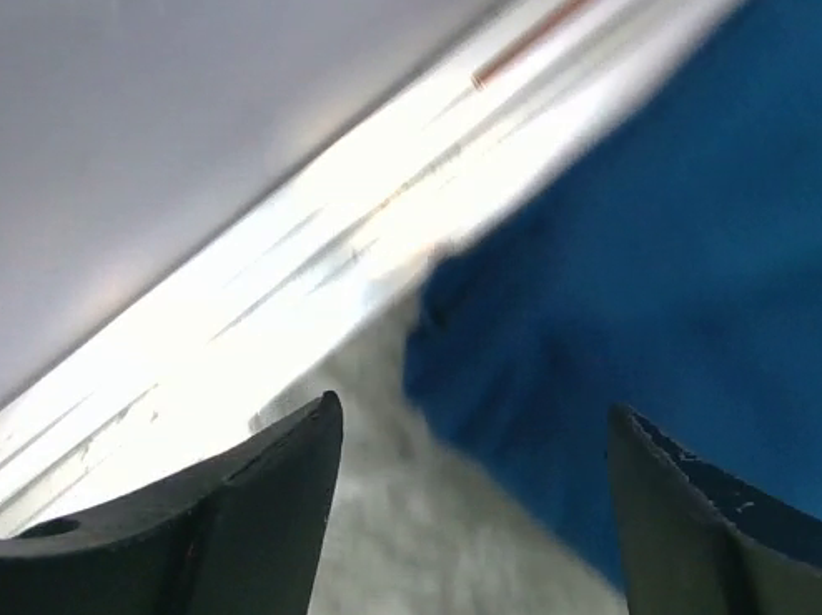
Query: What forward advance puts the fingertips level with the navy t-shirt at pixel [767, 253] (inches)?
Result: 3.0 inches
